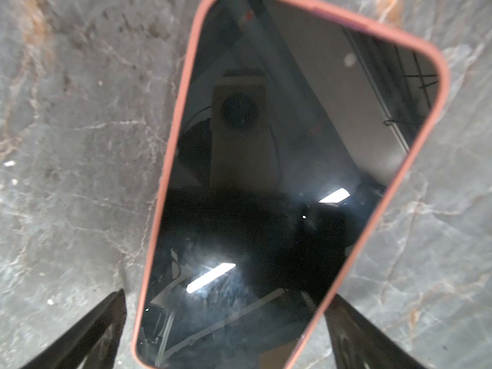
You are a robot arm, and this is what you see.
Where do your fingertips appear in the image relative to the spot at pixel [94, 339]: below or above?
above
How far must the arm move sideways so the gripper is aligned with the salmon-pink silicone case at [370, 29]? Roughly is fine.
right: 5cm
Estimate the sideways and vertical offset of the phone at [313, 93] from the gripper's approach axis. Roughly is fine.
right: 3cm, up: 8cm
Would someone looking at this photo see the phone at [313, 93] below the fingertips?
no
